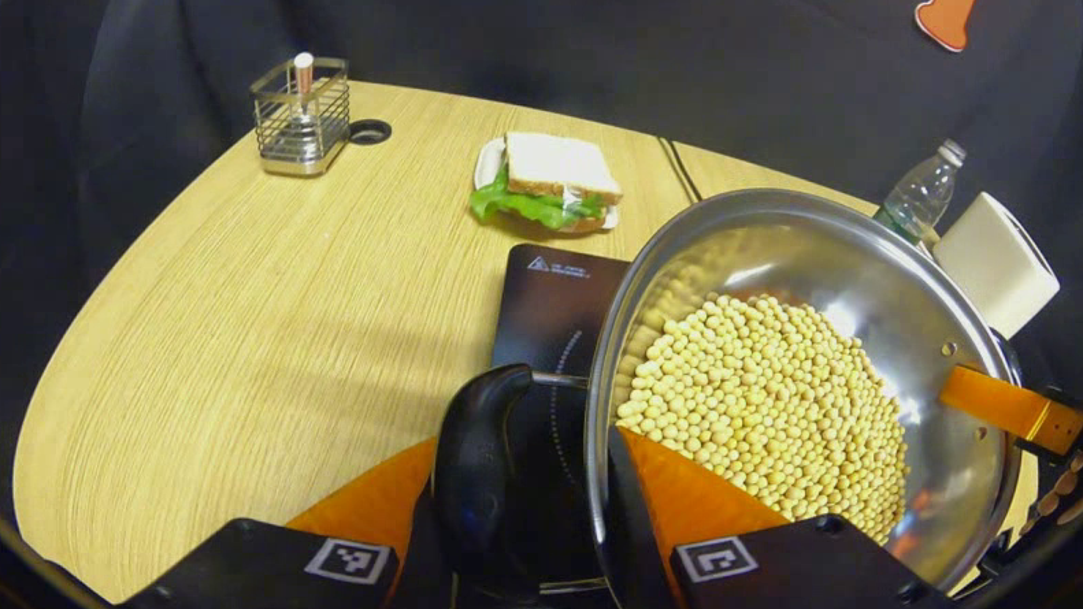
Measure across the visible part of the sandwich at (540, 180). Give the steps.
True size: about 14.6 cm
Edges: (475, 170), (620, 193)
Size in the image = sqrt((620 - 475)^2 + (193 - 170)^2) = 147 px
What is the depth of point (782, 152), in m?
0.630
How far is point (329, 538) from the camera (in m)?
0.061
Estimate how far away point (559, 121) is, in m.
0.566
